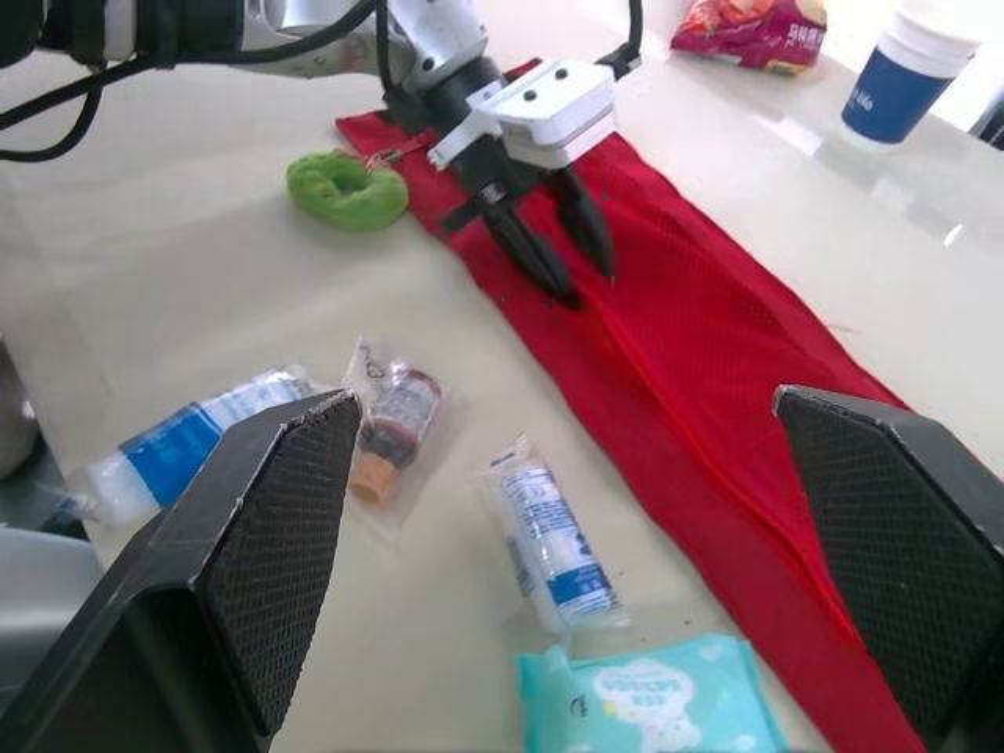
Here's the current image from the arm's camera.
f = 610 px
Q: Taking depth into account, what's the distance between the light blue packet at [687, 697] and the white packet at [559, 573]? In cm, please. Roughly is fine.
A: 7 cm.
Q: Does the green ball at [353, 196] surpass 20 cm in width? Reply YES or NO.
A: NO.
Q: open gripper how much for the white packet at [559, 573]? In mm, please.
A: 33 mm.
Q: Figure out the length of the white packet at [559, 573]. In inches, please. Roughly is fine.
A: 3 in.
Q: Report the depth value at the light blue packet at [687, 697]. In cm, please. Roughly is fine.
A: 23 cm.
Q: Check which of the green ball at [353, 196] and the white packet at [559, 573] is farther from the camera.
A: The green ball.
